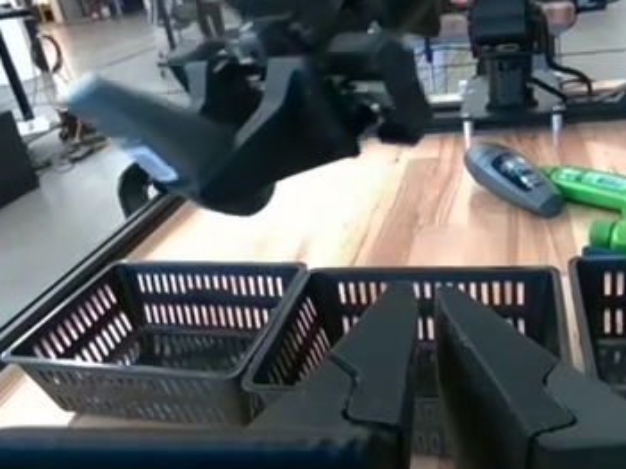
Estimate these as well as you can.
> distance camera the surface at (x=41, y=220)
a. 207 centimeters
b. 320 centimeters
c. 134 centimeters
b
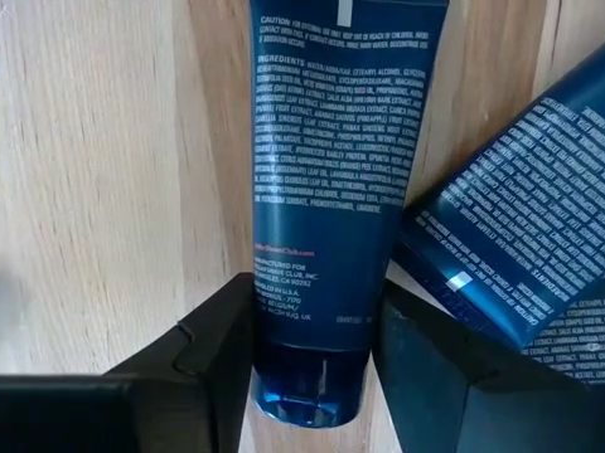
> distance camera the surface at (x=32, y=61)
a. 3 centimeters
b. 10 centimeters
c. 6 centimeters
b
